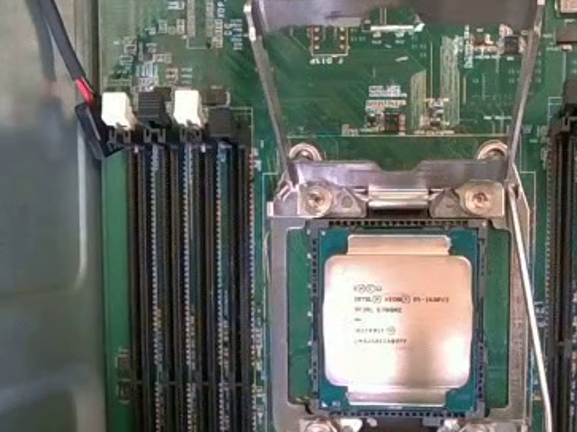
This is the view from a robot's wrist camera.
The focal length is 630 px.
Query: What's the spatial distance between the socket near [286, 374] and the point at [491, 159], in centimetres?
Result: Straight line: 8.9 centimeters.
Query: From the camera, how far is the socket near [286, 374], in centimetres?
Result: 18.8 centimeters.
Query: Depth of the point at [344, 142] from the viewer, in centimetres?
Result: The point at [344, 142] sits about 19.1 centimeters away.
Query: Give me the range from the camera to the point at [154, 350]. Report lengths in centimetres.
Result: The depth is 19.7 centimeters.
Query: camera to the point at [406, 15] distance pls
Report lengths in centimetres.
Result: Somewhere near 18.9 centimeters.
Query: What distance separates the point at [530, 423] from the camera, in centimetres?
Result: Roughly 17.4 centimeters from the viewpoint.
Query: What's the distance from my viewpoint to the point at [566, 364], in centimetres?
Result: I'd say 17.1 centimeters.
